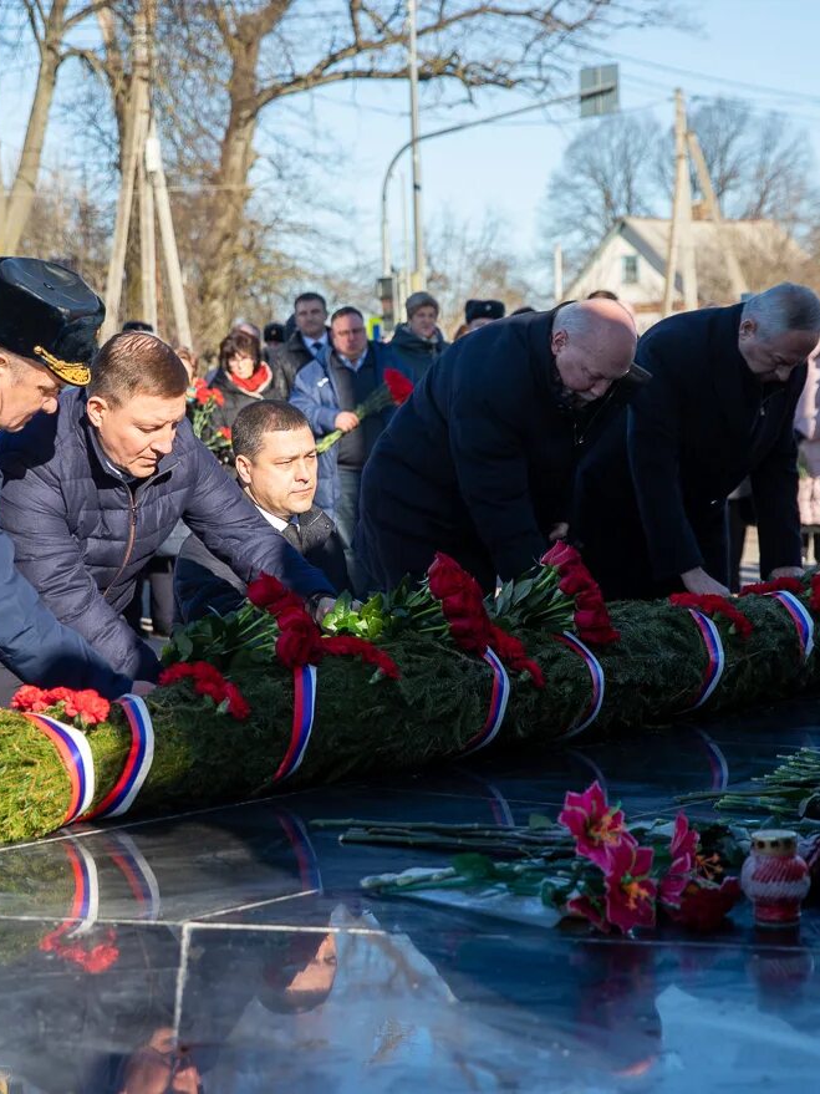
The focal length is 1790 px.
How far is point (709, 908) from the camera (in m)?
2.873
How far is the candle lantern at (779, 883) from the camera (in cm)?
285.5
